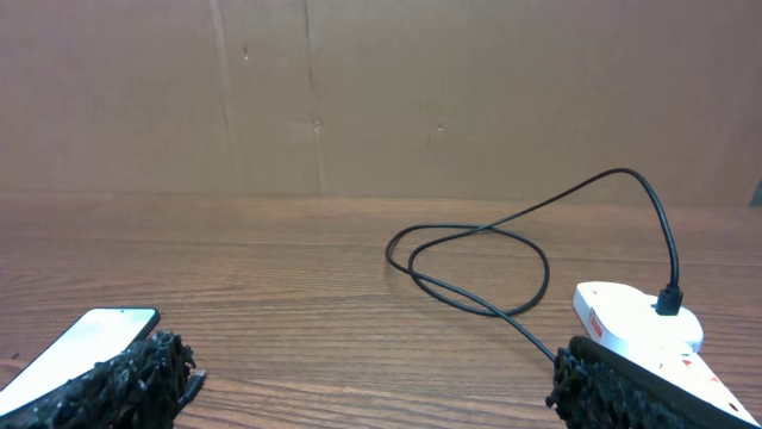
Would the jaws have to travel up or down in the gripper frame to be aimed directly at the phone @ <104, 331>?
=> down
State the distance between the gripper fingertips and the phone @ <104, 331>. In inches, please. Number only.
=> 14.8
